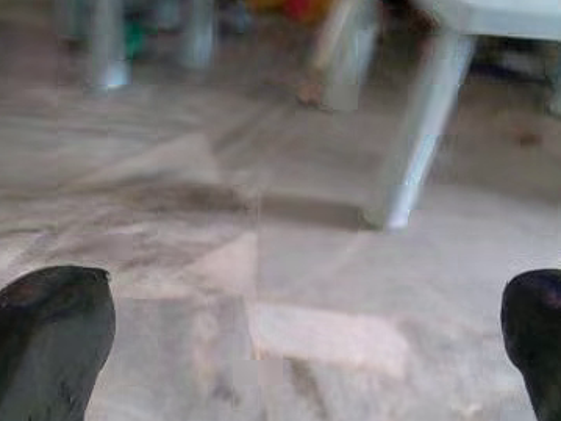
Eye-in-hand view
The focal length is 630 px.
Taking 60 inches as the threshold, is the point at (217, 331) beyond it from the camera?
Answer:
no
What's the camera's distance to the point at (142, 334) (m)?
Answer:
The camera is 0.980 metres from the point at (142, 334).
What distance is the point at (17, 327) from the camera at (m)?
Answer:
Looks like 0.070 metres.
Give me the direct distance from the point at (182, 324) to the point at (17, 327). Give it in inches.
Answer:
Close to 37.8 inches.
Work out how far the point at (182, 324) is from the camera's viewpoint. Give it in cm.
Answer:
100.5 centimetres or so.
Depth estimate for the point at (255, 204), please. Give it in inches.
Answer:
Estimated at 49.7 inches.
